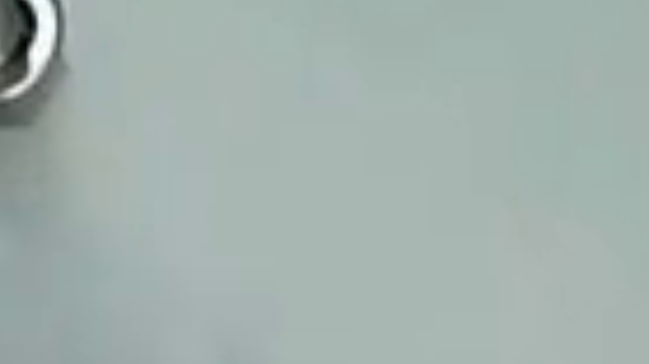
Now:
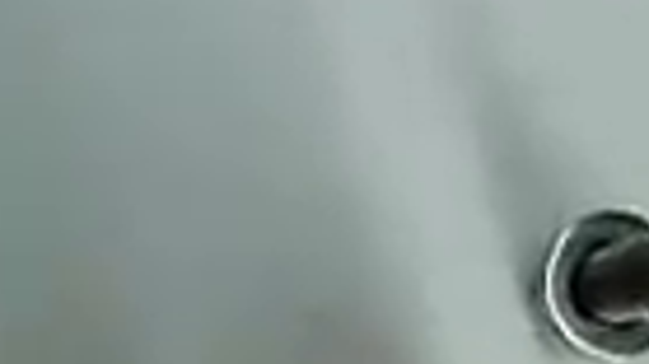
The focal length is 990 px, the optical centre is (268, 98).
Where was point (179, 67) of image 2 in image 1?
out of view
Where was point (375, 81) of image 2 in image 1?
out of view
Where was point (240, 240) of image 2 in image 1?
out of view
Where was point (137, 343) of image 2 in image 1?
out of view
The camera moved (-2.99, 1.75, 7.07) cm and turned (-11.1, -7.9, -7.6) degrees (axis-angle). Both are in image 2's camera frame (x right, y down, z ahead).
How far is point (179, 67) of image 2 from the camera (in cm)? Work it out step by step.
Match in image 1: out of view, so can't triangulate
Depth by eye ≈ 13.9 cm
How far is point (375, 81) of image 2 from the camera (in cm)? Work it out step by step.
Match in image 1: out of view, so can't triangulate
Depth by eye ≈ 13.8 cm
